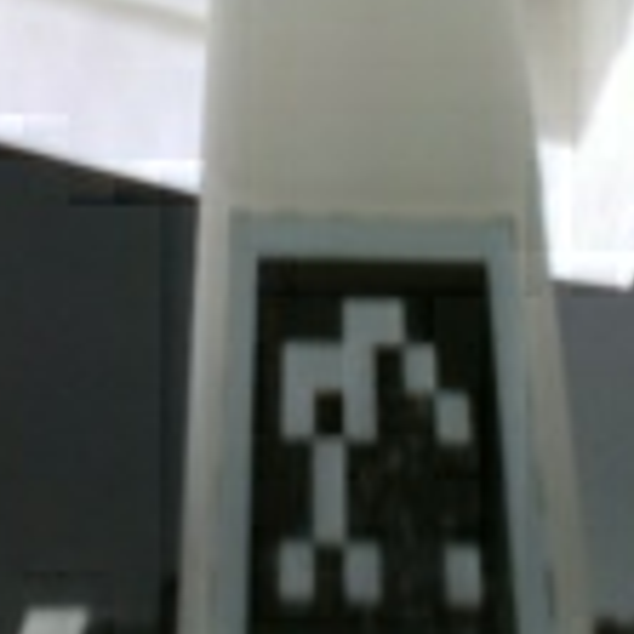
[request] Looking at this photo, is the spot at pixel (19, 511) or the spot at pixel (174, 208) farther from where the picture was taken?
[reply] spot at pixel (19, 511)
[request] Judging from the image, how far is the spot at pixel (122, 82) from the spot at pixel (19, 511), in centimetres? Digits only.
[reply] 14.0
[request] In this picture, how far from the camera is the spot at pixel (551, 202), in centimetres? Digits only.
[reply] 14.6
